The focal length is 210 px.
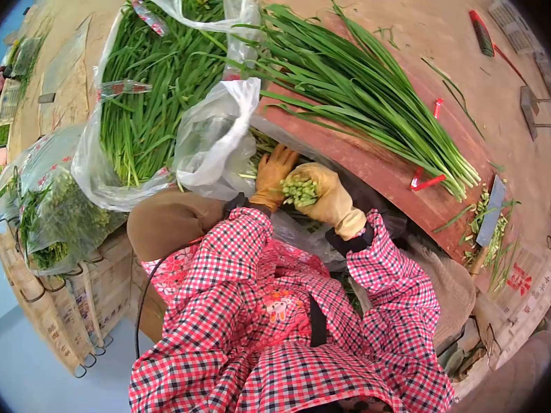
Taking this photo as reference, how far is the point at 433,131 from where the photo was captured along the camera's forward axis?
0.854 ft

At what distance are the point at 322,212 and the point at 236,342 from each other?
0.28 meters

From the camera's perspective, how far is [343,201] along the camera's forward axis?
35.0 cm

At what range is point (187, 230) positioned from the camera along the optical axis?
345 mm

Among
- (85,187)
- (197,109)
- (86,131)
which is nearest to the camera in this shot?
(197,109)

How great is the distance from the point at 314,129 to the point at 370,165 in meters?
0.12

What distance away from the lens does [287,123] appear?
1.094 feet

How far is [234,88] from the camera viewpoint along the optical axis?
0.19 meters

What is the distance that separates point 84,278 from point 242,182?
2.259ft

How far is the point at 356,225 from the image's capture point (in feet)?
1.14

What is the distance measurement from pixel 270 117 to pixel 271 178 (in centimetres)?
19.3

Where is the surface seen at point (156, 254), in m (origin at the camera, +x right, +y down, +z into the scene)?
(-0.202, 0.081, 0.314)

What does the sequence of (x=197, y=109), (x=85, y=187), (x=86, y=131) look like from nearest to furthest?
(x=197, y=109), (x=86, y=131), (x=85, y=187)

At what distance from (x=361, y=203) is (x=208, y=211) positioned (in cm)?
34.2

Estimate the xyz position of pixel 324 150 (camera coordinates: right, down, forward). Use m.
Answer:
(0.082, -0.094, 0.340)

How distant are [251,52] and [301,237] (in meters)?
0.49

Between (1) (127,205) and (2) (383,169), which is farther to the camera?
(1) (127,205)

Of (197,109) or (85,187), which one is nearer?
(197,109)

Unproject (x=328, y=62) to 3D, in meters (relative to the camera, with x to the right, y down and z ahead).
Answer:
(0.091, -0.241, 0.287)

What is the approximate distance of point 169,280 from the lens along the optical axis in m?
0.31

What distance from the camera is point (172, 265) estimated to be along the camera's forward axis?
0.30 metres

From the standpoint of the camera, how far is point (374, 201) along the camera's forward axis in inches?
17.59

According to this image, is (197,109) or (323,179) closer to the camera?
(197,109)
